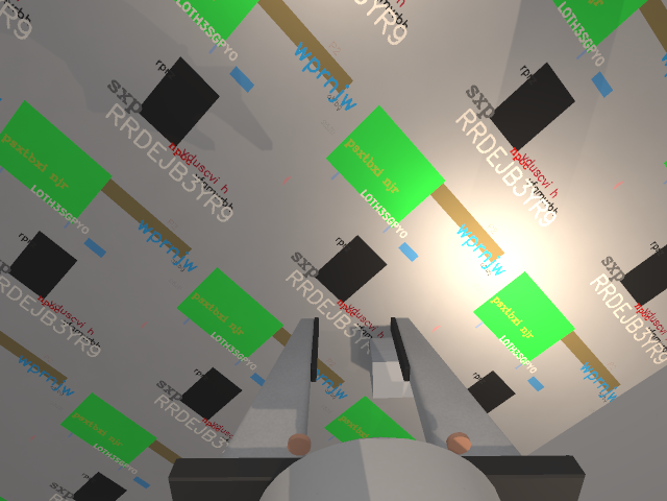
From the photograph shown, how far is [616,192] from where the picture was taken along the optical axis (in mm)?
300

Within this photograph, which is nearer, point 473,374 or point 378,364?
point 378,364

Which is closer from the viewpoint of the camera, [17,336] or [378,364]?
[378,364]

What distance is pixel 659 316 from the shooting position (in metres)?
0.335

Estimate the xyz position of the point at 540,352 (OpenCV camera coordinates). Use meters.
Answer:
(0.182, 0.089, 0.347)

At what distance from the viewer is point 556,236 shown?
0.312 m

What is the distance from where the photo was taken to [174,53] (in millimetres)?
269

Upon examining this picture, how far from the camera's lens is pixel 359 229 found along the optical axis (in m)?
0.310

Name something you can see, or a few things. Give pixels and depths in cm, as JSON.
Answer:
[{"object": "block", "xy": [386, 371], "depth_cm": 31.3}]

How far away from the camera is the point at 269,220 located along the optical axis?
0.308m

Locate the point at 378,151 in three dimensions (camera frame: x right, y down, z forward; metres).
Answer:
(0.033, -0.072, 0.290)

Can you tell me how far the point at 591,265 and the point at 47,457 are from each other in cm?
53.0

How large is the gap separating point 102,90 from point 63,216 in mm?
103

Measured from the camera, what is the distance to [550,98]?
0.278m

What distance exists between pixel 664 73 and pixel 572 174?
8.5 centimetres

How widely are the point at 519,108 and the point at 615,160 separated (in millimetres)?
85

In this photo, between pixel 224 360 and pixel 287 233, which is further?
pixel 224 360

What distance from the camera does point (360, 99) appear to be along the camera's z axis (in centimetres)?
27.8
